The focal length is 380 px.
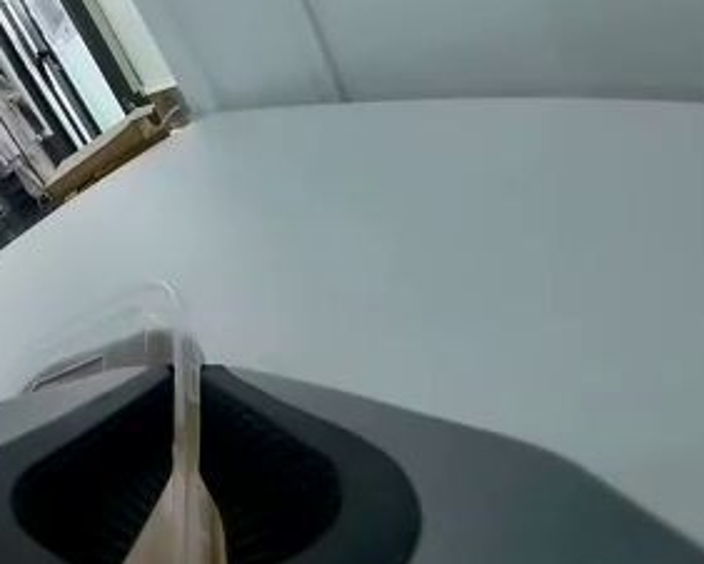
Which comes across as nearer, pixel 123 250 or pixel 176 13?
pixel 123 250

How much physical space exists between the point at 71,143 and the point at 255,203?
3.146 m

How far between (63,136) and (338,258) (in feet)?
10.839

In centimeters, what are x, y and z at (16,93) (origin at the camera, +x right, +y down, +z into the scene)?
(-270.5, -151.3, 196.5)

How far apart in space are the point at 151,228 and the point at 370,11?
1.276 ft

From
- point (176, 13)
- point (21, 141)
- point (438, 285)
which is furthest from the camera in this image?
point (21, 141)

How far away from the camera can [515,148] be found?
1.032 feet

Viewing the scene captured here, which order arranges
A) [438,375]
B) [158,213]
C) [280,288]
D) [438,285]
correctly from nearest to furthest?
[438,375]
[438,285]
[280,288]
[158,213]

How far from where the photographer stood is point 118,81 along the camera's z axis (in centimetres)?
130.3

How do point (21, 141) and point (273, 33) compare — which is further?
point (21, 141)

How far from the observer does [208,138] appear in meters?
0.564

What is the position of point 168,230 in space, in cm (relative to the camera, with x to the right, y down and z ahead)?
(-19.5, -5.1, 37.3)

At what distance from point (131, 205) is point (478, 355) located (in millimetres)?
458

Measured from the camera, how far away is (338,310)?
250 mm

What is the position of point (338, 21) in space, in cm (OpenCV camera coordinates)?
(0.8, -34.0, 44.0)

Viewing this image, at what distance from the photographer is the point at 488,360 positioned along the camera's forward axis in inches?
8.09

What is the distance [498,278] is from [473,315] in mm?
29

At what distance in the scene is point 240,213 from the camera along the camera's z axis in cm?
36.3

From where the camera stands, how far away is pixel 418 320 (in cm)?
23.2

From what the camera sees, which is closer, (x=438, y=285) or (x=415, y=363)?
(x=415, y=363)

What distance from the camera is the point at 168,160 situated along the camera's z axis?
1.782 feet

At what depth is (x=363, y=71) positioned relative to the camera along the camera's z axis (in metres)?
0.487

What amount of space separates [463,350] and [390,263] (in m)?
0.079
